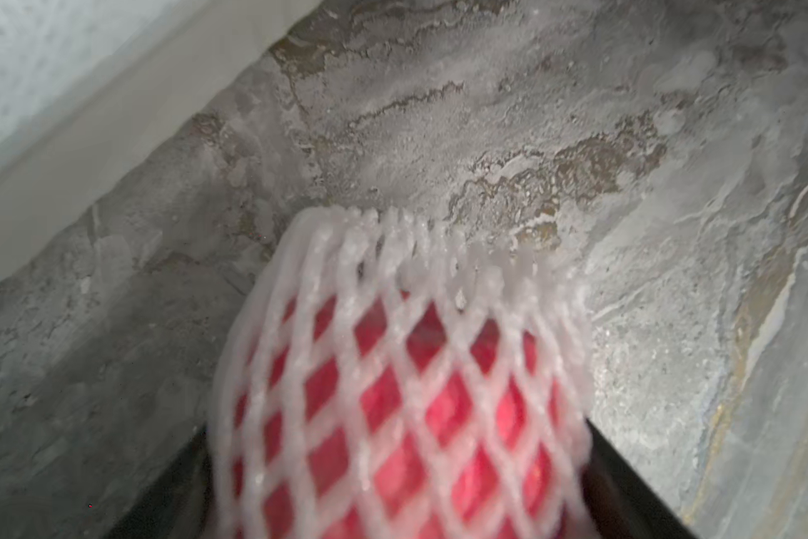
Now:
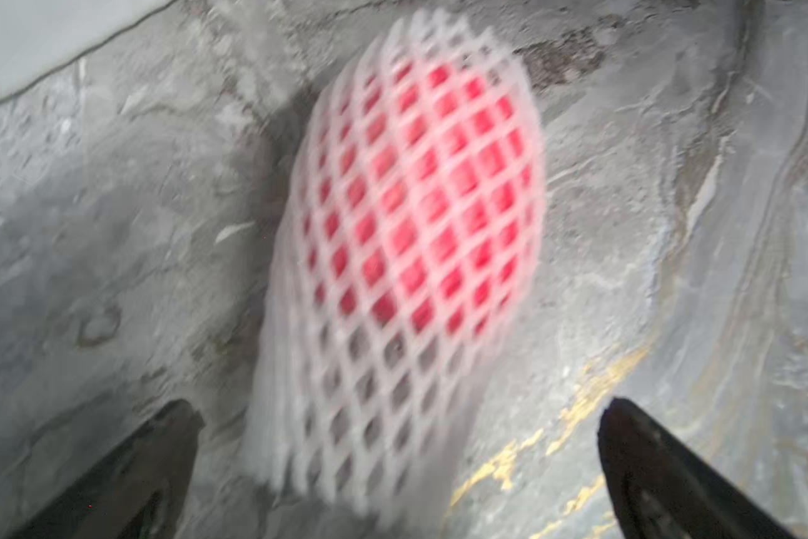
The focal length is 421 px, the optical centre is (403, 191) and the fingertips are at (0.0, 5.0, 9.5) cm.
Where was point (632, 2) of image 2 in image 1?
[704, 70]
